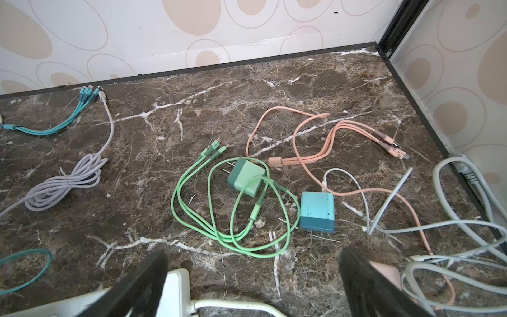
how wide the green plug at (247, 177) is? Answer: ~0.05 metres.
Find the real distance, not the image one, between the green plug at (247, 177) and the blue plug at (317, 211). Answer: ~0.10 metres.
